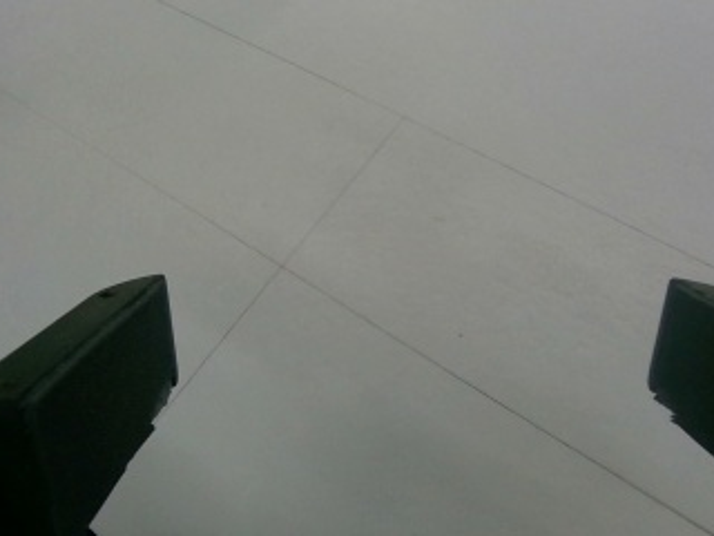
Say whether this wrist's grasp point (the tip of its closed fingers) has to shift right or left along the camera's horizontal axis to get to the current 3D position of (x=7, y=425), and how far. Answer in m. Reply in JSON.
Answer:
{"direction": "left", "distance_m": 0.051}

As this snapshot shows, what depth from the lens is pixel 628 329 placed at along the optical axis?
0.180 m

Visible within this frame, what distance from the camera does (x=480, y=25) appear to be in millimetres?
252

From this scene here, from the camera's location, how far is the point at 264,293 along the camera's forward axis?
0.192 meters

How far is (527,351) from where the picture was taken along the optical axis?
0.178 m

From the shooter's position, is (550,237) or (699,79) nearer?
(550,237)

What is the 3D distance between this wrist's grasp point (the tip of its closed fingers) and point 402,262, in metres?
0.084

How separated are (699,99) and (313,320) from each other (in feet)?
0.683

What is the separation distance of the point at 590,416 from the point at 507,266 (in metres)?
0.062

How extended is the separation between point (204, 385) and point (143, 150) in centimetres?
11.6

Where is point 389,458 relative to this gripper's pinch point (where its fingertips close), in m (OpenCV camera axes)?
(0.000, 0.059, 0.052)

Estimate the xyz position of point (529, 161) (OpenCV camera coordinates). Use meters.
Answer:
(0.077, -0.047, 0.214)

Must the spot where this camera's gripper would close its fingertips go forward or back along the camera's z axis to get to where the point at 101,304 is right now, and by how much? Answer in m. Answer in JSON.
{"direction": "back", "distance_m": 0.032}

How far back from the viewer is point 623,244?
19.5cm

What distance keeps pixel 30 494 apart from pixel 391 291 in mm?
143

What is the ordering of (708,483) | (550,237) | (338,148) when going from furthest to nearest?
(338,148) → (550,237) → (708,483)

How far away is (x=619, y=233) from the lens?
0.646 ft

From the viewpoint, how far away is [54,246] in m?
0.205

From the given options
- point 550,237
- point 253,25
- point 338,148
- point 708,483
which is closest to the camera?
point 708,483

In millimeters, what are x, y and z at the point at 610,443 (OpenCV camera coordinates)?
(86, 60, 163)

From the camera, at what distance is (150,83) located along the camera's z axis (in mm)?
243

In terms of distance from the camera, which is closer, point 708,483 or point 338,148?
point 708,483

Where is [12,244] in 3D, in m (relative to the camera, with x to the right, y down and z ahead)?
(-0.146, -0.010, 0.206)

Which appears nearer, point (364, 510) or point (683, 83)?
point (364, 510)

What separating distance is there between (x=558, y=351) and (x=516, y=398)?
0.024 m

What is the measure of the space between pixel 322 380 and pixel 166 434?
0.058 meters

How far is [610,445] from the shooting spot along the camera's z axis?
0.163 meters
